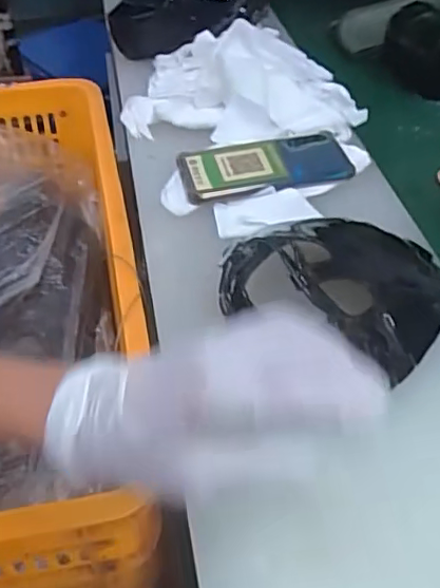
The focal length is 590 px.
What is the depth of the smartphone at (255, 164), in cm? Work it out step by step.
Edges: (182, 180), (346, 154)
Physical size across the view ≈ 16.2 cm
Size in pixels = √((346 - 182)² + (180 - 154)²) = 166 px
Distance = focal length × physical size / size in pixels = 590 × 16.2 / 166 = 57.6 cm
